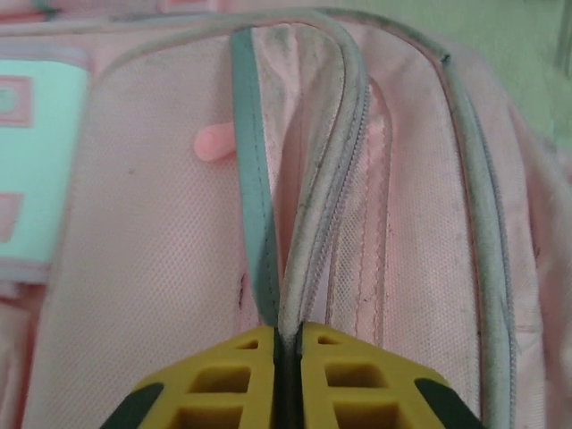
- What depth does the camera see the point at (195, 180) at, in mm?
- approximately 139 millimeters
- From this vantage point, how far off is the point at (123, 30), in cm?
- approximately 18.1 centimeters
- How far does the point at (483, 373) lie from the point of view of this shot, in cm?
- approximately 9.9 centimeters
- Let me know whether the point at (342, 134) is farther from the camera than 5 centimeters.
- yes
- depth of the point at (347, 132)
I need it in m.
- approximately 0.110 meters
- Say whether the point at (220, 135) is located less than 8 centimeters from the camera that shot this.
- no
